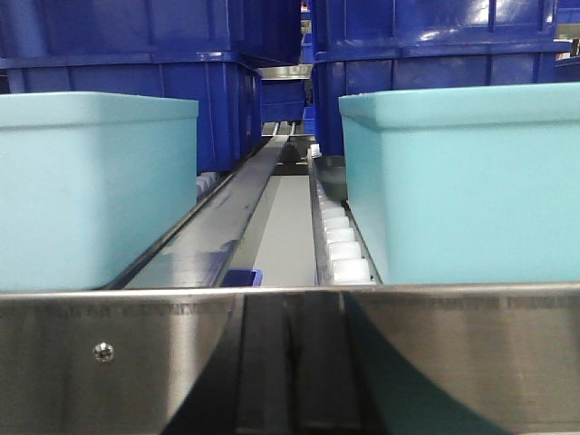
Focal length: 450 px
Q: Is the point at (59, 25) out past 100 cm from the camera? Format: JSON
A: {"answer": false}
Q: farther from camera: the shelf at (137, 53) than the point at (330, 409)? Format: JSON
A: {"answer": true}
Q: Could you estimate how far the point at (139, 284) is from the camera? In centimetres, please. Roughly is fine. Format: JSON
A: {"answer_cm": 26}
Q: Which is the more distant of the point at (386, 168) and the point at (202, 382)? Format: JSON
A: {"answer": "point at (386, 168)"}
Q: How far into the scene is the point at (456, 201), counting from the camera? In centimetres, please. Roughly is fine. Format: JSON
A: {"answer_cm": 24}
